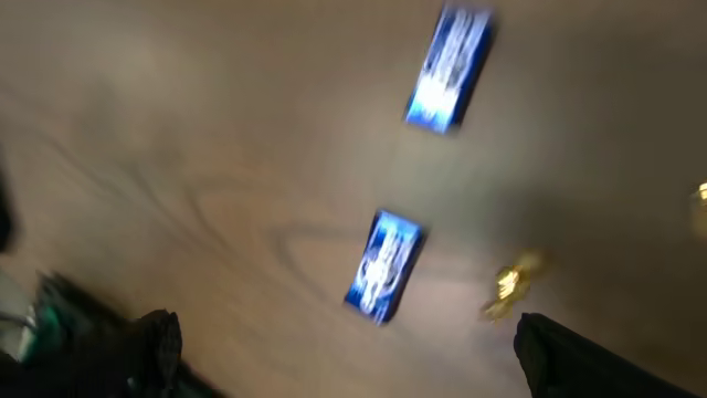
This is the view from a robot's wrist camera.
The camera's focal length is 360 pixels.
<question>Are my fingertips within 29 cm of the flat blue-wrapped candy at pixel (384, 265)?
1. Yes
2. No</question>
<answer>1</answer>
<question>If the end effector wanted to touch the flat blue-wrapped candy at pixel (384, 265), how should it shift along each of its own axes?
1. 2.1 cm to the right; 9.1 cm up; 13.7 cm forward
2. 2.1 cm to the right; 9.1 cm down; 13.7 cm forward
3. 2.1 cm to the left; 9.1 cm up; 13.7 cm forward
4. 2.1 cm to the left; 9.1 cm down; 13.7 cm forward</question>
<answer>2</answer>
